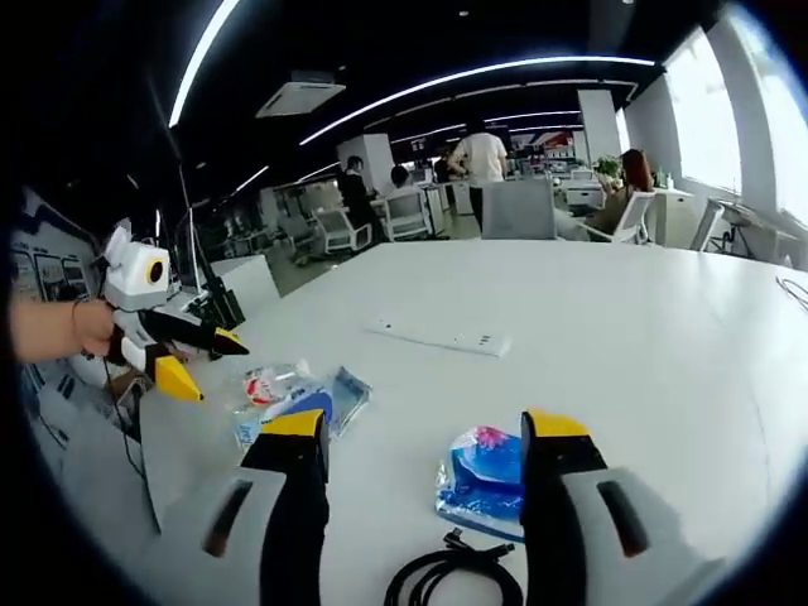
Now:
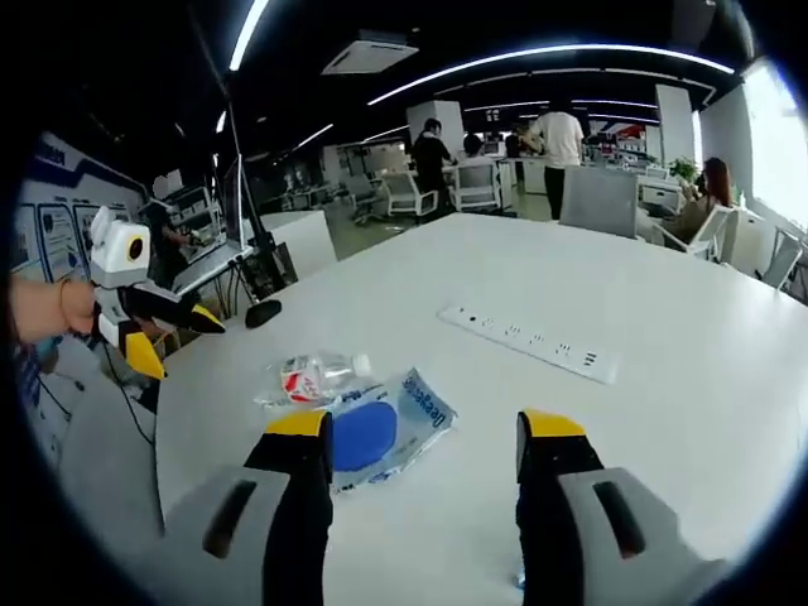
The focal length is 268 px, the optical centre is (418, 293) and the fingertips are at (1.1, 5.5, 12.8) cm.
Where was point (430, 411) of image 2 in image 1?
[354, 391]
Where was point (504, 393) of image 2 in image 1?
[412, 373]
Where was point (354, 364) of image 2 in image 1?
[296, 368]
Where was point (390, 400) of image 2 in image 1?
[327, 391]
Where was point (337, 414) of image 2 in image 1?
[288, 407]
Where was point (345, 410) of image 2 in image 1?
[293, 404]
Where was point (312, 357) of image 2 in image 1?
[266, 368]
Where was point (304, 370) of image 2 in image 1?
[260, 376]
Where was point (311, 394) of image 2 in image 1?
[268, 396]
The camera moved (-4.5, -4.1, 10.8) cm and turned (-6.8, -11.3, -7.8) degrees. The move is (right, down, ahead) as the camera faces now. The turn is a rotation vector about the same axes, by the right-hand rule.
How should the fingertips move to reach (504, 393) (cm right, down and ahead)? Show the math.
Same point in image 1: (412, 373)
Lens distortion: too large to triangulate
Depth ~ 29.1 cm
Right of the camera ~ 10.3 cm
Down from the camera ~ 11.9 cm
From the fingertips = (right, down, depth) - fingertips = (10.3, 11.9, 29.1) - (1.1, 5.5, 12.8) = (9.2, 6.4, 16.3) cm
Would closing now pinch that exact spot? no
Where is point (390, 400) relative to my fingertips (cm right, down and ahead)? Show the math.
Same point in image 1: (327, 391)
Lens distortion: small
Corrected for the turn = (327, 391) rotated by (6.8, 11.3, 7.8) degrees = (376, 344)
Parallax in y = 344 - 400 = -56 px
Pixels from centre = 344 - 293 = 51 px
Depth = (focal length * move down - pixels from centre * move ahead) / parallax = (268 * (-4.1) - 51 * 10.8) / (-56) = (-1098.8 - 550.8) / (-56) = -1649.6 / (-56) = 29.5 cm
Right of the camera ~ -3.2 cm
Down from the camera ~ 12.6 cm
From the fingertips = (right, down, depth) - fingertips = (-3.2, 12.6, 29.5) - (1.1, 5.5, 12.8) = (-4.3, 7.1, 16.7) cm
Would closing now pinch that exact spot? no
